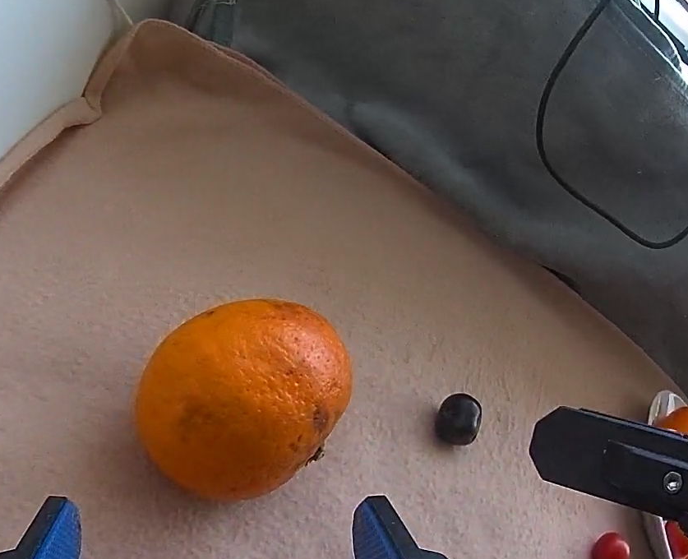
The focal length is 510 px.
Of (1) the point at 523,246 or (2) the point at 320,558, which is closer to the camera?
(2) the point at 320,558

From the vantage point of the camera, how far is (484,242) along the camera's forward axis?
14.07 inches

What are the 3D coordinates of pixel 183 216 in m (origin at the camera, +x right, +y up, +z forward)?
(-0.074, 0.031, 0.230)

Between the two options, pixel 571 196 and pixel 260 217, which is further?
pixel 571 196

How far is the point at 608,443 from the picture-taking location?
0.357 ft

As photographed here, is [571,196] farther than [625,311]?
No

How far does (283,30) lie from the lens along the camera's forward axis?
29.1 centimetres

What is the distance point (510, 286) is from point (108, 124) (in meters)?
0.273

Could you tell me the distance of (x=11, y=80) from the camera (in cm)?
16.2

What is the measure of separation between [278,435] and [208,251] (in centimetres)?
11.7

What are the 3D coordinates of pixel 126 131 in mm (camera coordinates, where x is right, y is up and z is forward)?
(-109, 82, 243)

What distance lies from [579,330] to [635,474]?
29.3 centimetres

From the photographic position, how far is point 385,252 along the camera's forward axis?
290 millimetres

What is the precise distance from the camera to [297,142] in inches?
12.10

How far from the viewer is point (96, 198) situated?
21.1cm

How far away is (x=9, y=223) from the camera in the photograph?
181 millimetres

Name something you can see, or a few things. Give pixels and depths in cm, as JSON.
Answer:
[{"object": "orange", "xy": [244, 399], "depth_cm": 12.9}, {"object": "peach blanket", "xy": [145, 197], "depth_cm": 22.5}]

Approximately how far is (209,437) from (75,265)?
106 millimetres
